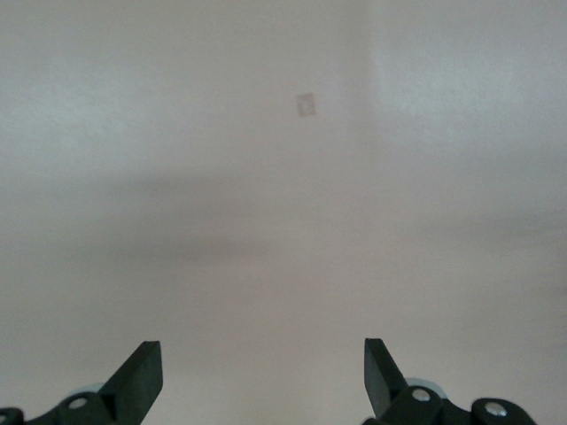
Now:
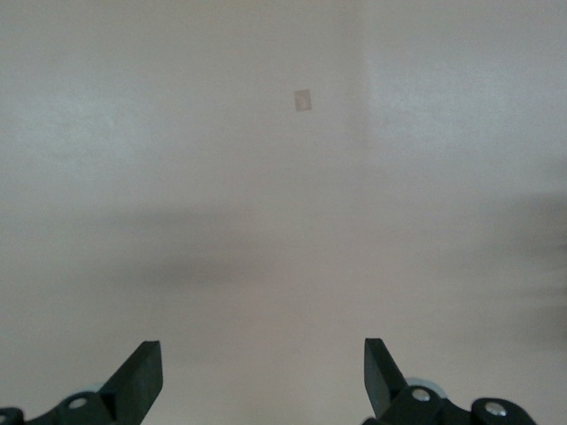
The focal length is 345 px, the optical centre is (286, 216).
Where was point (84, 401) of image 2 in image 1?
on the gripper
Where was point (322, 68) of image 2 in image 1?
[326, 70]
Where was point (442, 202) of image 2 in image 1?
[453, 209]
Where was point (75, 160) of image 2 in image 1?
[66, 172]
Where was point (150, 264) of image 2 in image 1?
[150, 277]
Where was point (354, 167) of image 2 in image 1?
[361, 175]
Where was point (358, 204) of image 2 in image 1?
[365, 212]
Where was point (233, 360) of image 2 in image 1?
[239, 369]
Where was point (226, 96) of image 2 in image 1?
[224, 101]
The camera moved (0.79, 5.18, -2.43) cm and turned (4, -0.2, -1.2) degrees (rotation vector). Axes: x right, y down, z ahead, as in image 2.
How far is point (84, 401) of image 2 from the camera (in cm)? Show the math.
In image 1: it moves with the camera, so can't triangulate
Estimated depth ~ 10.4 cm
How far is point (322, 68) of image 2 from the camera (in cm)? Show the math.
In image 1: (326, 70)
Lens distortion: small
Corrected for the turn = (326, 70) rotated by (-4, 0.2, 1.2) degrees = (329, 98)
Shift in y = 98 - 68 = 30 px
Pixels from centre = 98 - 216 = -118 px
Depth = (focal length * move down - pixels from centre * move ahead) / shift = (345 * 5.18 - (-118) * (-2.43)) / 30 = (1787.1 - 286.74) / 30 = 1500.36 / 30 = 50.0 cm
